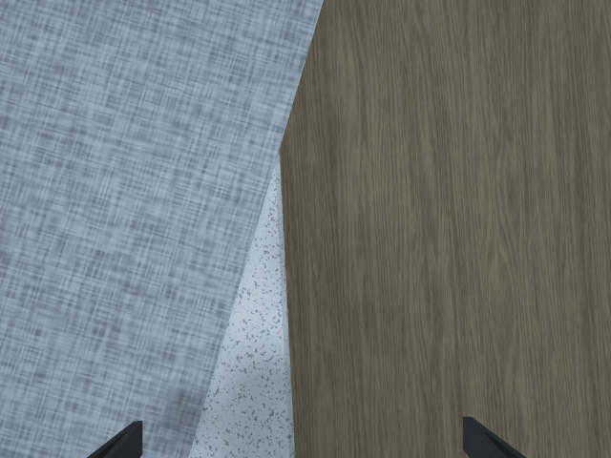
Question: Is the surface at x=60, y=385 left or right of the robot hand?
Answer: Left.

Question: Which way is the surface at x=23, y=66 from the hand, and how far along each of the hand's axes (meters)?
Answer: Left: 0.119 meters / up: 0.134 meters / forward: 0.050 meters.

Question: Distance from the end of the fingers to the surface at x=203, y=411, please. (Unit: meters)
Answer: 0.064 meters.

